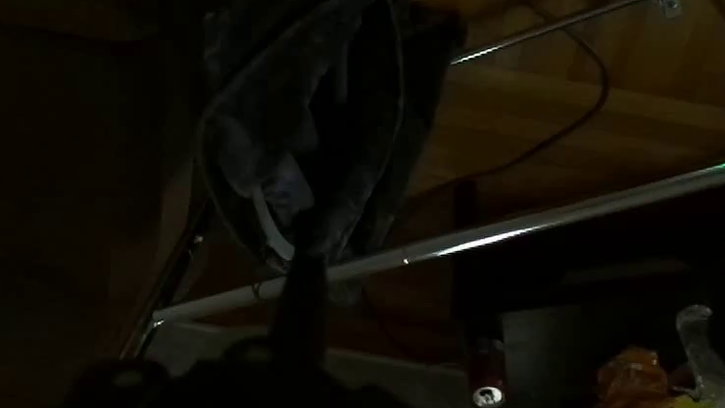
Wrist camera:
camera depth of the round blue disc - no round blue disc in view
the spot at pixel column 535, row 312 observed depth - 1.26 meters
the spot at pixel column 147, row 128–the spot at pixel column 523, row 378 distance - 0.81 meters
the orange bag z-depth - 1.22 meters
